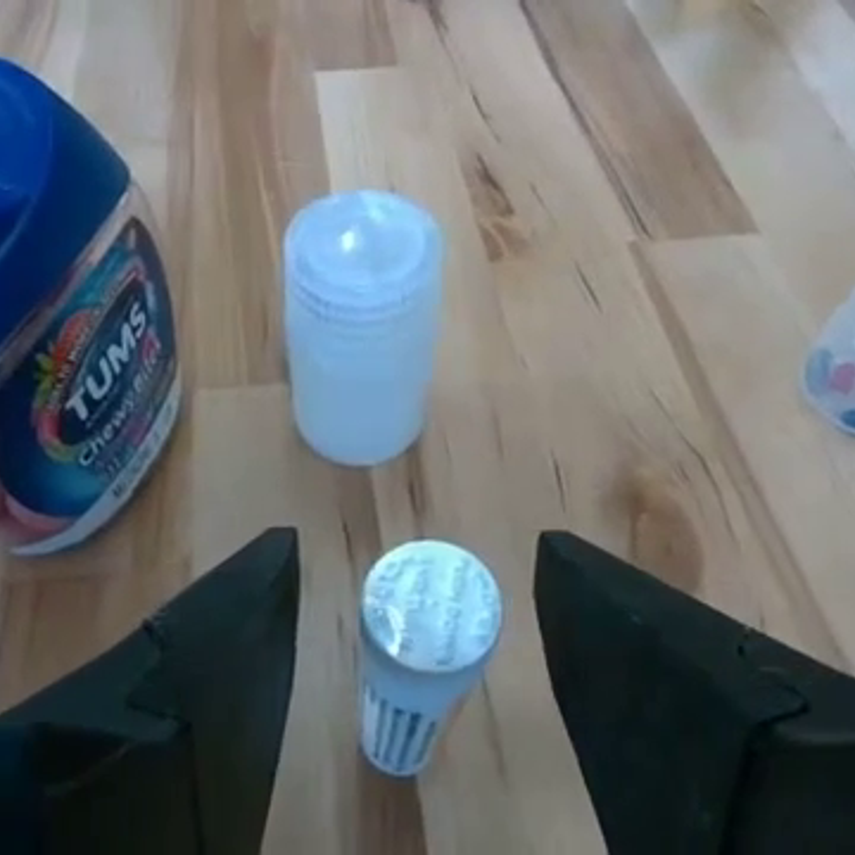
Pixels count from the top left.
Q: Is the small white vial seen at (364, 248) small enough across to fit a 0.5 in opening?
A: no
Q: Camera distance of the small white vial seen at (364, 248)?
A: 6 in
